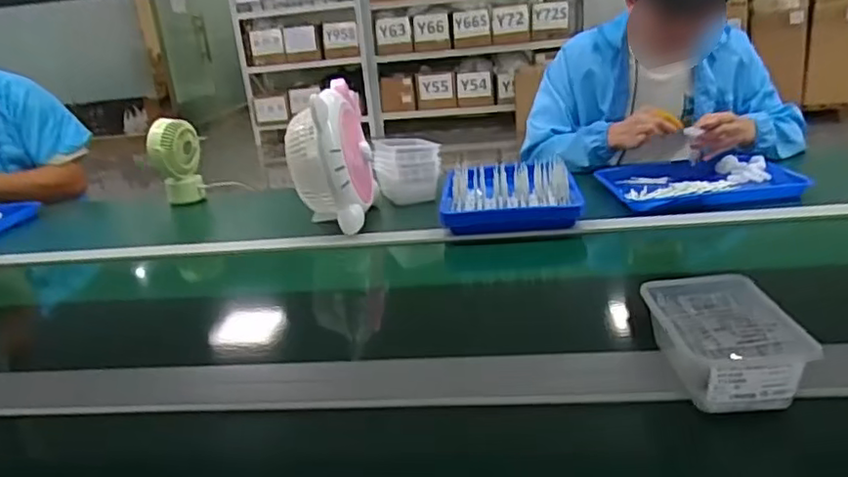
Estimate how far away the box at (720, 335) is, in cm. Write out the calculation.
Edges: (656, 344), (821, 344)
Actual span ≈ 16.6 cm
Span in the image = 821 − 656 = 165 px
Focal length ≈ 630 px
Depth = focal length × actual span / span in the image = 630 × 16.6 / 165 = 63.4 cm
